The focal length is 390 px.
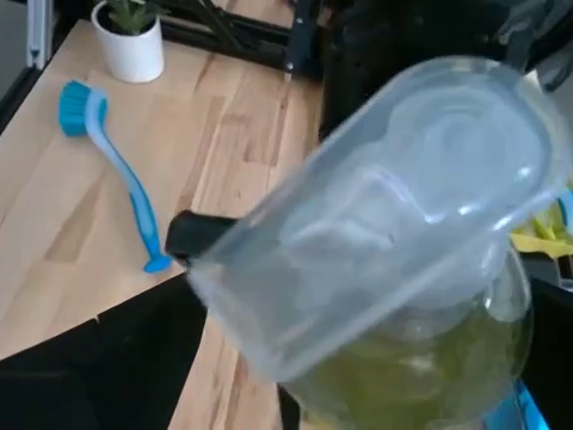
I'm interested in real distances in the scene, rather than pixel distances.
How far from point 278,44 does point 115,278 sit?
0.40 meters

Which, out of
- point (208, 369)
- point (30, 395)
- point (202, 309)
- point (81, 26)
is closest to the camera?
point (30, 395)

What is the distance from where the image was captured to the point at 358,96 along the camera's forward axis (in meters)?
0.20

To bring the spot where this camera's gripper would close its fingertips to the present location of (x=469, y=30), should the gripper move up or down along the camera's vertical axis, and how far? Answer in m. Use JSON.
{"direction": "up", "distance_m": 0.095}

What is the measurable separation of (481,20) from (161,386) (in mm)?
167

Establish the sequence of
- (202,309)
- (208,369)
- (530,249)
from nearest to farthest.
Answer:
(202,309) → (208,369) → (530,249)

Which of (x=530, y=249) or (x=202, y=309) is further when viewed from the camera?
(x=530, y=249)

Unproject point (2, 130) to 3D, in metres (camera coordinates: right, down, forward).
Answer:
(-0.327, -0.097, 0.470)

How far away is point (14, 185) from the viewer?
44.0 centimetres

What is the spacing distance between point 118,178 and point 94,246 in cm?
8.7

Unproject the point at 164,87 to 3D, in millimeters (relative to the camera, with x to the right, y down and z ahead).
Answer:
(-165, -173, 537)

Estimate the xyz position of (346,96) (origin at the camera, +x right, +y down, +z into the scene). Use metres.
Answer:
(0.032, -0.063, 0.202)

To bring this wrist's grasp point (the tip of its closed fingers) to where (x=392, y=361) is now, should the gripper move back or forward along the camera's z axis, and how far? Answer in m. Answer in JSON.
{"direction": "back", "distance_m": 0.029}

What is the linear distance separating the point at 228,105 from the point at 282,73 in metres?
0.11

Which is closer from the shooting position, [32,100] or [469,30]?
[469,30]

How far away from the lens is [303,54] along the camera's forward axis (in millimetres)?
570

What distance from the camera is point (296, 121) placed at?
0.55 m

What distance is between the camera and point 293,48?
571 millimetres

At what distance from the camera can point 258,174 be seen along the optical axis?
1.627ft

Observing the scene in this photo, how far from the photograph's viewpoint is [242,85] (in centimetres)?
56.3

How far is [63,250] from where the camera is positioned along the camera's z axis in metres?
0.42

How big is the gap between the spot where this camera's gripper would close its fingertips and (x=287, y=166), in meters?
0.41

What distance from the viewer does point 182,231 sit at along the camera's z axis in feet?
0.54

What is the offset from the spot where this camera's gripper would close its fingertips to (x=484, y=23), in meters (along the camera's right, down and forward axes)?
(0.060, -0.096, 0.040)

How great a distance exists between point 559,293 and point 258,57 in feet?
1.86

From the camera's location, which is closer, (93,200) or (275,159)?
(93,200)

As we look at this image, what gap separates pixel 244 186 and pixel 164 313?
1.334 feet
